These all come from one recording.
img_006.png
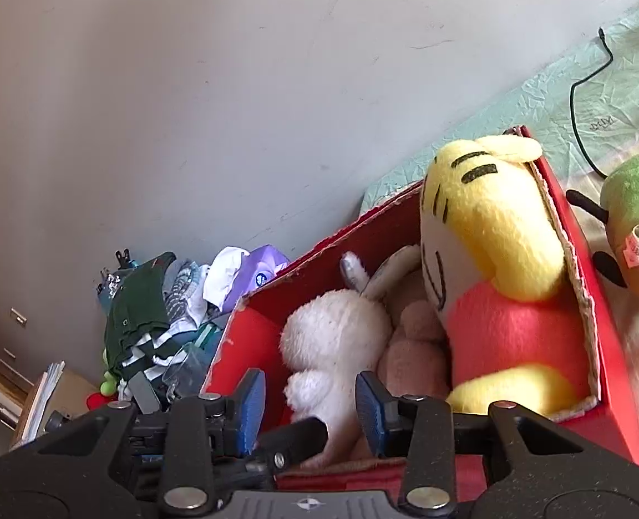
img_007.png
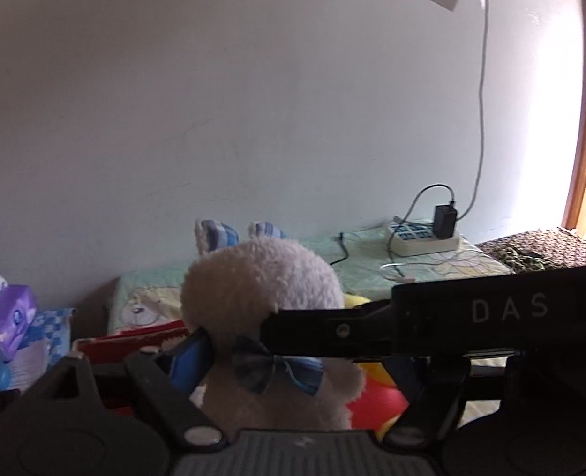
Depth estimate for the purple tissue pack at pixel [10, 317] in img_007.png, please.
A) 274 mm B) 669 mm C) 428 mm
C) 428 mm
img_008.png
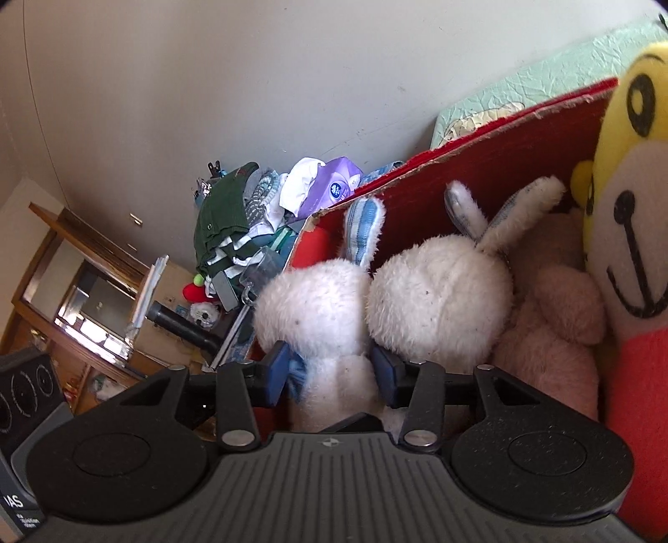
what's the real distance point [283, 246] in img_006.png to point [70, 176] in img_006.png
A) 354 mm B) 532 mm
B) 532 mm
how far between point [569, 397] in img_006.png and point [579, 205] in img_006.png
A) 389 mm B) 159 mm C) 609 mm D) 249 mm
B) 159 mm
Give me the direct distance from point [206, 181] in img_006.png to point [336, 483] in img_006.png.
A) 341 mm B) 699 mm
B) 699 mm
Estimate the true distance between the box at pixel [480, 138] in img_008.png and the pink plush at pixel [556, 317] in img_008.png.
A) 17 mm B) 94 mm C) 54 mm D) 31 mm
B) 94 mm
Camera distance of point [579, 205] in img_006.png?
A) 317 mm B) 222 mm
B) 222 mm
